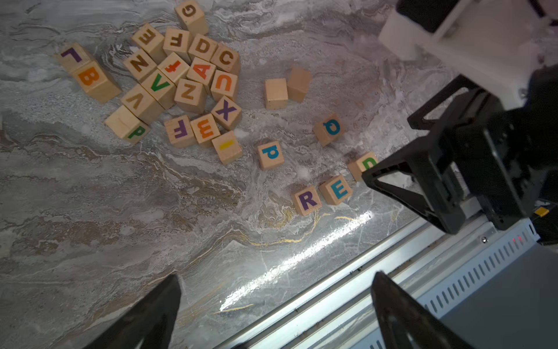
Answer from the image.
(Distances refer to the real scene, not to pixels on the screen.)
distance point x=122, y=23 and point x=185, y=172 approximately 0.223 m
Distance of point x=293, y=238 from the lens? approximately 0.276 m
I'd like the distance from the camera to point x=57, y=287. approximately 0.234 m
What's the 3D distance point x=57, y=287 to point x=293, y=238? approximately 0.293 m
Camera distance of point x=251, y=33? approximately 0.305 m
Of point x=506, y=94 and point x=185, y=172, which sits deeper in the scene? point x=185, y=172
Give an estimate of the distance between point x=134, y=78 and point x=506, y=94. approximately 0.375 m
